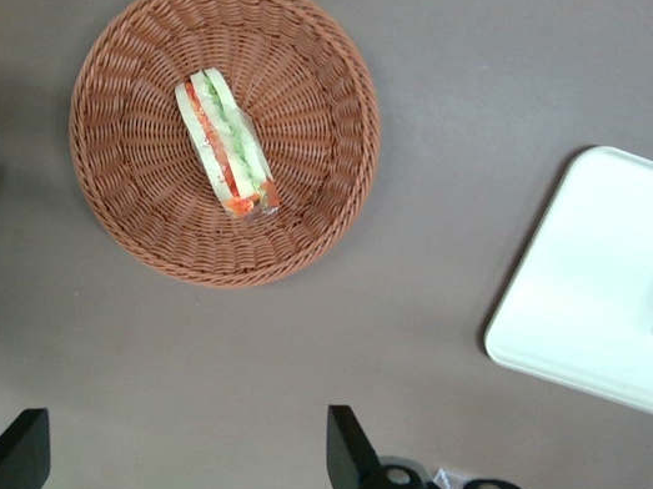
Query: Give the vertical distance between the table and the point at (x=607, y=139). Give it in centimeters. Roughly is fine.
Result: 0 centimetres
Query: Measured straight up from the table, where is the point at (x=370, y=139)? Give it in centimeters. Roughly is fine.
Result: 6 centimetres
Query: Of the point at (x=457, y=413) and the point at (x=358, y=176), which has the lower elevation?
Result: the point at (x=457, y=413)
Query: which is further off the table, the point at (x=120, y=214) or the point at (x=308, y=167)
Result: the point at (x=120, y=214)
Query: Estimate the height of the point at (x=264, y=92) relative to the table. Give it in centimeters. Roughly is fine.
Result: 2 centimetres
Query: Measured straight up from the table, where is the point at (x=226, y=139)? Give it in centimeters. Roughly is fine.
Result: 9 centimetres
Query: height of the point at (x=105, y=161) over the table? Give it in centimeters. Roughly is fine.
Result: 3 centimetres
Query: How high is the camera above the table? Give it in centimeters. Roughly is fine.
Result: 52 centimetres
